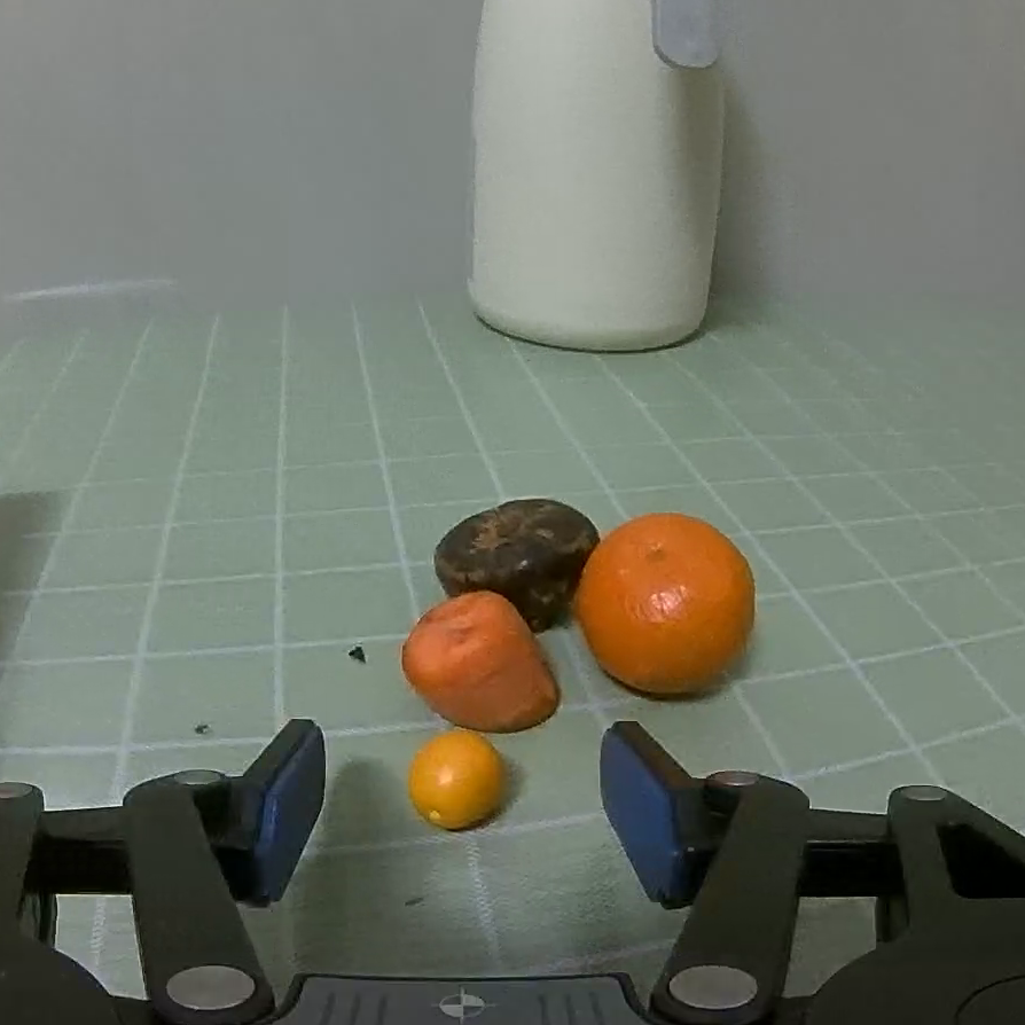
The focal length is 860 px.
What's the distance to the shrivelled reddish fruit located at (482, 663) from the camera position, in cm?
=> Its depth is about 18.8 cm.
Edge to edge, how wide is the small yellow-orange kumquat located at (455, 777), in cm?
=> About 2.1 cm.
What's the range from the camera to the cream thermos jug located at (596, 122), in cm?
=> I'd estimate 35.1 cm.
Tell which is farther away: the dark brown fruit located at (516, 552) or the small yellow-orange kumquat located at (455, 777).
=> The dark brown fruit lies farther out.
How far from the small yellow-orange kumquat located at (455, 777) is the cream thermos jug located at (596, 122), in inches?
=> About 12.0 in.
